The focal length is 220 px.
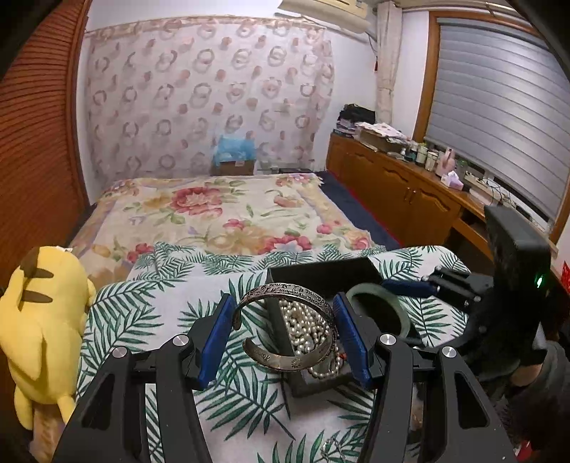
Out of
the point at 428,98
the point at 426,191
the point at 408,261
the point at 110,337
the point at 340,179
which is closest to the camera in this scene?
the point at 110,337

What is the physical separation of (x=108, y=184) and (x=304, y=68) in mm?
2112

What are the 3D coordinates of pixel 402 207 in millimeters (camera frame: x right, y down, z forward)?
(847, -253, 1410)

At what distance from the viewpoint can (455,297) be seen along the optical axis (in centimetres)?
15.4

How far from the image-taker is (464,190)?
1178 millimetres

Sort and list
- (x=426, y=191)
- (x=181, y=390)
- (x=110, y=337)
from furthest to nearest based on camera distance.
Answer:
(x=426, y=191) → (x=110, y=337) → (x=181, y=390)

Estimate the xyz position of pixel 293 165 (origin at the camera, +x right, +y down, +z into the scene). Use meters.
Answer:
(0.087, -0.767, 2.093)

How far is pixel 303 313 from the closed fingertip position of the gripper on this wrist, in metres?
0.114

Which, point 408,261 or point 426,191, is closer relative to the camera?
point 408,261

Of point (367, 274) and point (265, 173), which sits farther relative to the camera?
point (265, 173)

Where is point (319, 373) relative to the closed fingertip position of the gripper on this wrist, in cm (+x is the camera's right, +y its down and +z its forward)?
(3.4, 9.6, 5.9)

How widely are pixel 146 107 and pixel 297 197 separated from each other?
1507 millimetres

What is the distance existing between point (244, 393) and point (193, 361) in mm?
141

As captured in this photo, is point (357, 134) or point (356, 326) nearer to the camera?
point (356, 326)

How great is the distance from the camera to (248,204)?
3.420 ft

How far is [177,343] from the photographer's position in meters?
0.072

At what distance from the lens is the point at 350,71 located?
65.03 inches

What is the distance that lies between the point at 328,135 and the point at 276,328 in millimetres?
2271

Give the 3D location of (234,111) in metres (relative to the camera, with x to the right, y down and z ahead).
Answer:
(-0.444, -1.147, 1.642)

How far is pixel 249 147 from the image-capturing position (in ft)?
5.986

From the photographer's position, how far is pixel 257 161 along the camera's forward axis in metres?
1.979

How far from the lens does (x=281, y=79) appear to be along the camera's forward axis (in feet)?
5.123

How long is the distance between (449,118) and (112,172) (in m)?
2.978

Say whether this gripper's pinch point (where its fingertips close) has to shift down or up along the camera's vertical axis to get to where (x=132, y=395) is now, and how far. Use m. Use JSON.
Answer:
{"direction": "down", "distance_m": 0.019}

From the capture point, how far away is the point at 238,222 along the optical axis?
0.896 m

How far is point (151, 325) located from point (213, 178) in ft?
3.761

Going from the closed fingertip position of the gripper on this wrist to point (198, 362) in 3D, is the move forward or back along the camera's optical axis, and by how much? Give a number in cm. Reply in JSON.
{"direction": "back", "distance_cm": 6.3}
